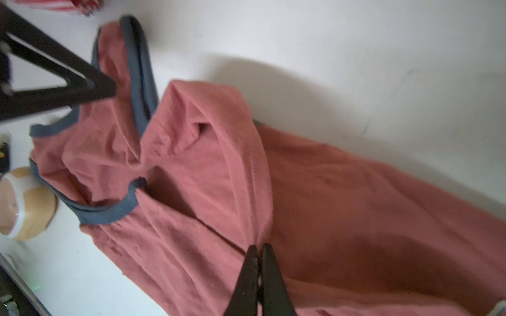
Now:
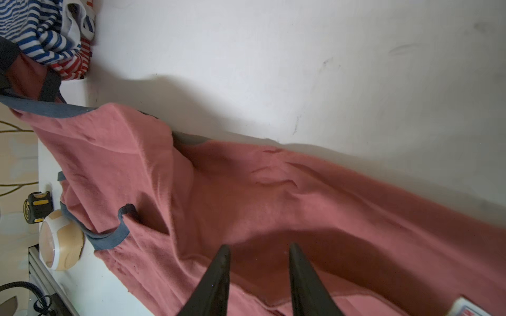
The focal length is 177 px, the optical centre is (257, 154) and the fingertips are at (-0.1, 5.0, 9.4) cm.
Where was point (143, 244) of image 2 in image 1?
[159, 224]
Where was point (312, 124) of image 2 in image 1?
[384, 127]
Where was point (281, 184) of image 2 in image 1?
[347, 185]
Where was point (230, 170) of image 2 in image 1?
[287, 162]
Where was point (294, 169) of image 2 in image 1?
[362, 171]
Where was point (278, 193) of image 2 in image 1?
[343, 194]
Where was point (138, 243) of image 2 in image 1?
[152, 222]
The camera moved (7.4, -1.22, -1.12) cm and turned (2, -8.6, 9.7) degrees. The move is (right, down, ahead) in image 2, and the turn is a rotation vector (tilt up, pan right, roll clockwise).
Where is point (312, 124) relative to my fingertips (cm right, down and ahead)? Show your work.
In image 1: (384, 127)
Lens distortion: small
Corrected for the turn = (384, 127) rotated by (-2, 8.6, -9.7) degrees = (421, 104)
Parallax in x = 421 − 312 = 109 px
Pixels from centre = 421 − 257 = 164 px
Depth = (focal length × move right − pixels from centre × move ahead) / parallax = (177 × 7.4 − 164 × (-1.12)) / 109 = (1309.8 − (-183.68)) / 109 = 1493.48 / 109 = 13.7 cm
Right of the camera = (x − centre x) × depth / focal length = (312 − 257) × 13.7 / 177 = 4.3 cm
Down from the camera = (y − centre y) × depth / focal length = (124 − 154) × 13.7 / 177 = -2.3 cm
Offset = (right, down, depth) − fingertips = (4.3, -2.3, 13.7) − (-0.1, 5.0, 9.4) = (4.4, -7.3, 4.3) cm
Between the fingers? no
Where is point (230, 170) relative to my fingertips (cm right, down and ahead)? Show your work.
In image 1: (287, 162)
Lens distortion: small
Corrected for the turn = (287, 162) rotated by (-2, 8.6, -9.7) degrees = (317, 161)
Parallax in x = 317 − 230 = 87 px
Pixels from centre = 317 − 257 = 60 px
Depth = (focal length × move right − pixels from centre × move ahead) / parallax = (177 × 7.4 − 60 × (-1.12)) / 87 = (1309.8 − (-67.2)) / 87 = 1377 / 87 = 15.8 cm
Right of the camera = (x − centre x) × depth / focal length = (230 − 257) × 15.8 / 177 = -2.4 cm
Down from the camera = (y − centre y) × depth / focal length = (170 − 154) × 15.8 / 177 = 1.4 cm
Offset = (right, down, depth) − fingertips = (-2.4, 1.4, 15.8) − (-0.1, 5.0, 9.4) = (-2.3, -3.6, 6.4) cm
Between the fingers? no
